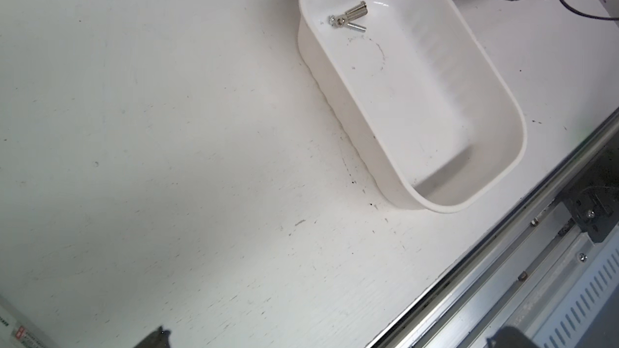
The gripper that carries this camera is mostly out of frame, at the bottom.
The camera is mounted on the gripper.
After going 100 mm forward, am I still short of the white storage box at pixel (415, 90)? Yes
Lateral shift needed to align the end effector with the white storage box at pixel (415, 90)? Right by 9.0 cm
